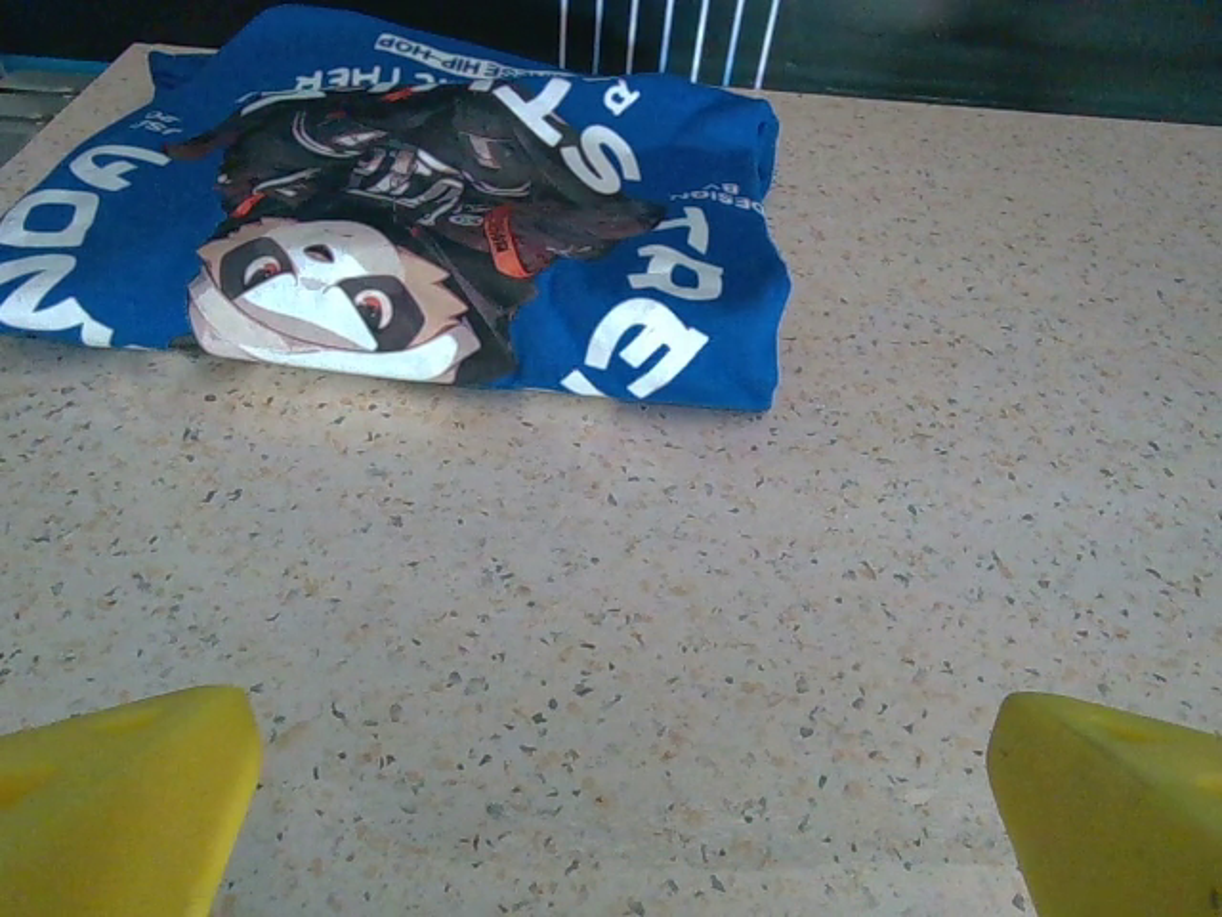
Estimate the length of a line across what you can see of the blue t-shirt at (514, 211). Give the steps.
True span ≈ 23.9 cm
Endpoints: (63, 160), (771, 241)
Span in the image = √((771 - 63)² + (241 - 160)²) = 713 px
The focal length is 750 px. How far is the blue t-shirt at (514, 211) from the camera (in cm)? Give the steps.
Distance = focal length × true span / span in the image = 750 × 23.9 / 713 = 25.1 cm
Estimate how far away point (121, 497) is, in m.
0.201
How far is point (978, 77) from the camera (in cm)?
41.5
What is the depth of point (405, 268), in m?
0.212
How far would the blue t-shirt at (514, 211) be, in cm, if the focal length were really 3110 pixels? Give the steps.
Distance = focal length × true span / span in the image = 3110 × 23.9 / 713 = 104.2 cm
